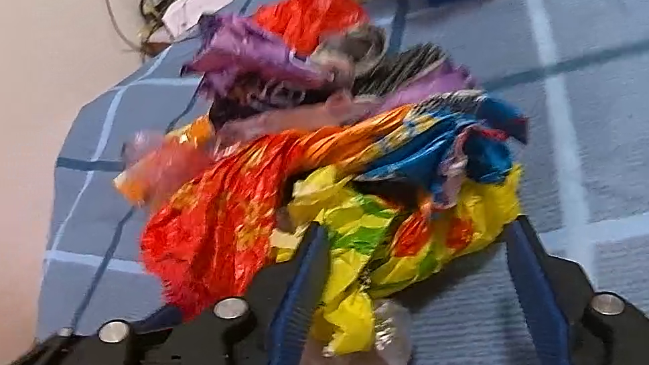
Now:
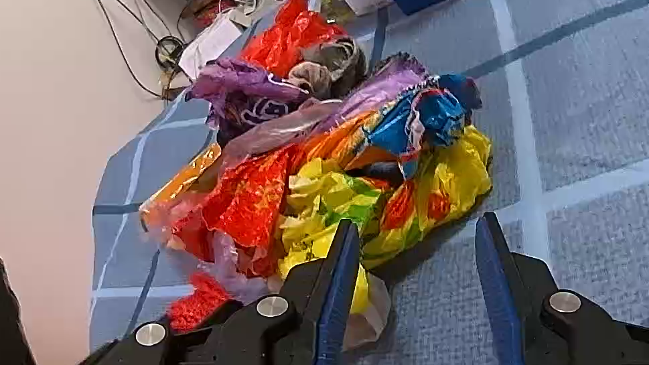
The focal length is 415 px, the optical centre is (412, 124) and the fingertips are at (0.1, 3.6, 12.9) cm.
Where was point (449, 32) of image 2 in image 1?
[478, 32]
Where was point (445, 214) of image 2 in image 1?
[467, 243]
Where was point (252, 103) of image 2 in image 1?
[262, 84]
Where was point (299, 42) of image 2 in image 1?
[320, 22]
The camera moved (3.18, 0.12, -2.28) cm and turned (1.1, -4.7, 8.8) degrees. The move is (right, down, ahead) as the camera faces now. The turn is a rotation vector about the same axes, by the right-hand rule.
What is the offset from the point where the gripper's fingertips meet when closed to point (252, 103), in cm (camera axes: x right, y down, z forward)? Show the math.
Match in image 1: (262, 84)
Lens distortion: too large to triangulate
Depth by eye ≈ 19.8 cm
Right of the camera ≈ -8.1 cm
Down from the camera ≈ -1.1 cm
From the fingertips = (right, down, depth) - fingertips = (-8.1, -1.1, 19.8) - (0.1, 3.6, 12.9) = (-8.2, -4.7, 6.9) cm
Between the fingers? no
